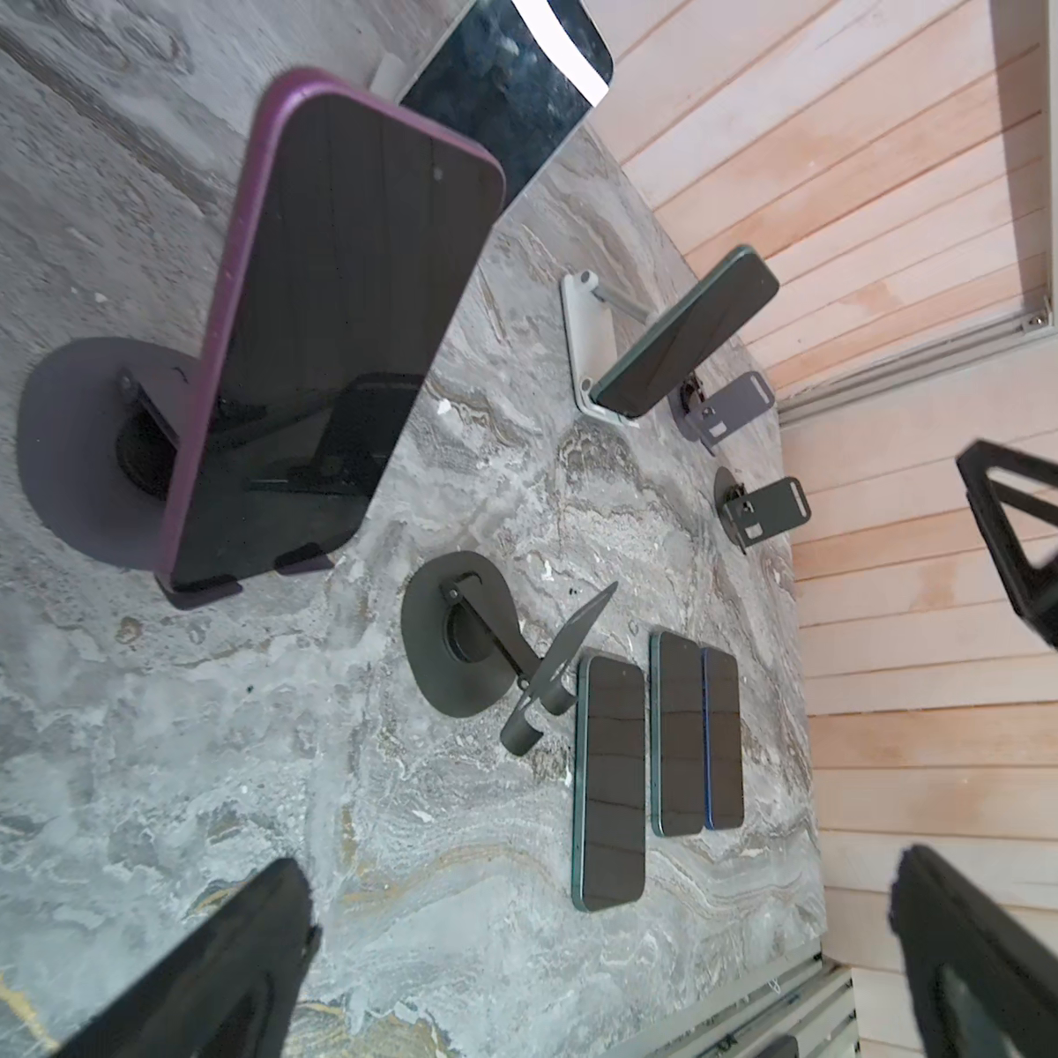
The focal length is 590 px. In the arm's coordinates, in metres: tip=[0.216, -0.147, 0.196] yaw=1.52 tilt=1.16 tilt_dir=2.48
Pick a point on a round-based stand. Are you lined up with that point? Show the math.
Round-based stand: pixel (73, 448)
Going straight down, the gripper lands at: (140, 850)
Gap right in the image ~ -0.049 m
Gap up in the image ~ 0.120 m
Image right, in the arm's axes = (cos(yaw), sin(yaw)) = (cos(1.52), sin(1.52)) = (0.051, 0.999)
Image up, in the arm's axes = (-sin(yaw), cos(yaw)) = (-0.999, 0.051)
Move = gap right * image right + gap up * image up = -0.049 * (0.051, 0.999) + 0.120 * (-0.999, 0.051) = (-0.122, -0.043) m
Goal = tip + move = (0.216, -0.147) + (-0.122, -0.043) = (0.094, -0.190) m
Length of the move = sqrt((-0.122)**2 + (-0.043)**2) = 0.129 m
Lined up (within 0.02 m)? 0.129 >= 0.02, so no
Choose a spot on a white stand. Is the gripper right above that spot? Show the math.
White stand: pixel (589, 338)
Going straight down, the gripper lands at: (140, 850)
Gap right in the image ~ 0.224 m
Gap up in the image ~ 0.340 m
Image right, in the arm's axes = (cos(yaw), sin(yaw)) = (cos(1.52), sin(1.52)) = (0.051, 0.999)
Image up, in the arm's axes = (-sin(yaw), cos(yaw)) = (-0.999, 0.051)
Move = gap right * image right + gap up * image up = 0.224 * (0.051, 0.999) + 0.340 * (-0.999, 0.051) = (-0.328, 0.241) m
Goal = tip + move = (0.216, -0.147) + (-0.328, 0.241) = (-0.112, 0.094) m
Length of the move = sqrt((-0.328)**2 + 0.241**2) = 0.407 m
Lined up (within 0.02 m)? 0.407 >= 0.02, so no
